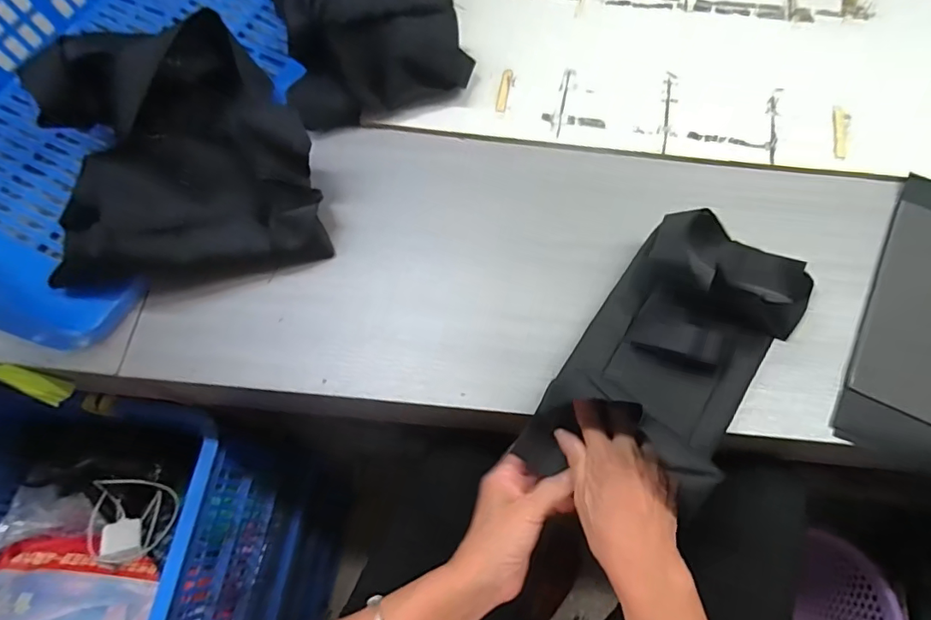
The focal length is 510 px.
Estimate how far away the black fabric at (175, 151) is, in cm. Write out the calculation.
Opposite edges: (50, 283), (330, 239)
Actual size ≈ 28.0 cm
Apparent size = √((330 - 50)² + (283 - 239)²) = 283 px
Depth = focal length × actual size / apparent size = 510 × 28.0 / 283 = 50.5 cm
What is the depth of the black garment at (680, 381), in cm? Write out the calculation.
Opposite edges: (705, 209), (539, 478)
Actual size ≈ 26.9 cm
Apparent size = √((705 - 539)² + (478 - 209)²) = 316 px
Depth = focal length × actual size / apparent size = 510 × 26.9 / 316 = 43.4 cm
